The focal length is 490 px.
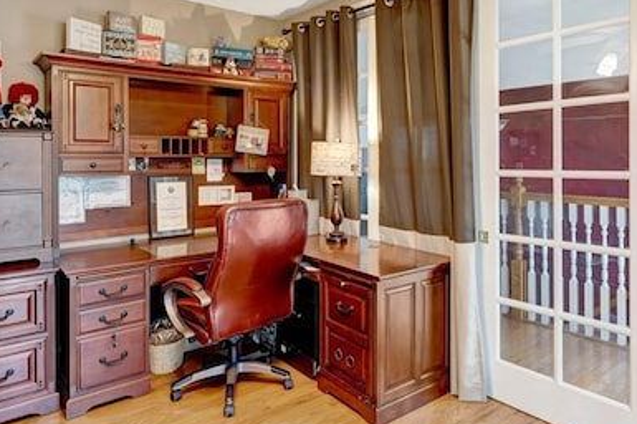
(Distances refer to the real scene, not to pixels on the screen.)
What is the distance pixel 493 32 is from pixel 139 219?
259 centimetres

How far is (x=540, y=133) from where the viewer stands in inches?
91.5

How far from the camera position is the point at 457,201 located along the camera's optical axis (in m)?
2.56

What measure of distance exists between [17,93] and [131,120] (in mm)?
700

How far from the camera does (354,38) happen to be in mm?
3196

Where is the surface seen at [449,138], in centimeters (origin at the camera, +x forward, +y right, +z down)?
(258, 72, -41)

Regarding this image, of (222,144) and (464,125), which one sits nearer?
(464,125)

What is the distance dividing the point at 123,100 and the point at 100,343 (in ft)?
4.65

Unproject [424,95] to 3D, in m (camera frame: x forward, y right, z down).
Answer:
(2.72, 0.62, -0.68)

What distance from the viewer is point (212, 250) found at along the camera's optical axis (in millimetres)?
3128

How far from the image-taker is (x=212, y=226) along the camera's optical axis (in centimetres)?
374

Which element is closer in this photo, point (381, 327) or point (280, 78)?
point (381, 327)

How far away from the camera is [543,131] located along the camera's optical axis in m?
2.31

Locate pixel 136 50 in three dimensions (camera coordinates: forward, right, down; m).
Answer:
(3.18, -1.17, -1.06)

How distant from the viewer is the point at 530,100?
2344 millimetres

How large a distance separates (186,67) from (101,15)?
602 millimetres

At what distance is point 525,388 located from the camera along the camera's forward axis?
252 cm

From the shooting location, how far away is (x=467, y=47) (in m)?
2.45

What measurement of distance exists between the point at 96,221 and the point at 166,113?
0.86 m

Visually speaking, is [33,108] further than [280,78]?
No

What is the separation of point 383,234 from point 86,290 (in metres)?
1.70
